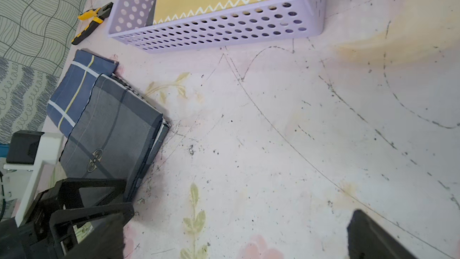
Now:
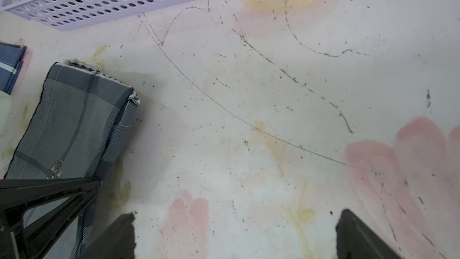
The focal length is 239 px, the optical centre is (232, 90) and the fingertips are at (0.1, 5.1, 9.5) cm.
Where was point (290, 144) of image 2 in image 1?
[384, 218]
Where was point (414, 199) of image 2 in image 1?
out of view
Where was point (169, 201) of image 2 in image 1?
[242, 242]
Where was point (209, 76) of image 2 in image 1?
[291, 122]
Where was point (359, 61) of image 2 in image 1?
out of view
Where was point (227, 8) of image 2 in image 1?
[314, 52]
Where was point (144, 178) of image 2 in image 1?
[219, 212]
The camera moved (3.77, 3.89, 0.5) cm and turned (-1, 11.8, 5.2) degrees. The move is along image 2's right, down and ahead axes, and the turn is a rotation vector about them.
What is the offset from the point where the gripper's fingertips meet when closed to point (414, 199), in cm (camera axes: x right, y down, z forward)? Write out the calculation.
Match in image 1: out of view, so can't triangulate
Depth: about 17.0 cm
Right of the camera: about 13.0 cm
Down from the camera: about 7.3 cm
Offset = (right, down, depth) - fingertips = (13.0, 7.3, 17.0) - (0.1, 5.1, 9.5) = (12.9, 2.2, 7.5) cm
Between the fingers? no
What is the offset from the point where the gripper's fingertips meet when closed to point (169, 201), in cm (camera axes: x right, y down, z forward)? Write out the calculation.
Match in image 1: (242, 242)
Lens distortion: small
Without the rotation = (242, 242) rotated by (1, -11.8, -5.2) degrees = (206, 238)
Disparity in x = 206 - 169 = 37 px
Pixels from centre = 206 - 232 = -26 px
Depth = (focal length * move right - pixels from centre * move ahead) / disparity = (239 * 3.77 - (-26) * 0.5) / 37 = (901.03 - (-13)) / 37 = 914.03 / 37 = 24.7 cm
Right of the camera: about -6.5 cm
Down from the camera: about 10.7 cm
Offset = (right, down, depth) - fingertips = (-6.5, 10.7, 24.7) - (0.1, 5.1, 9.5) = (-6.6, 5.6, 15.2) cm
Between the fingers? no
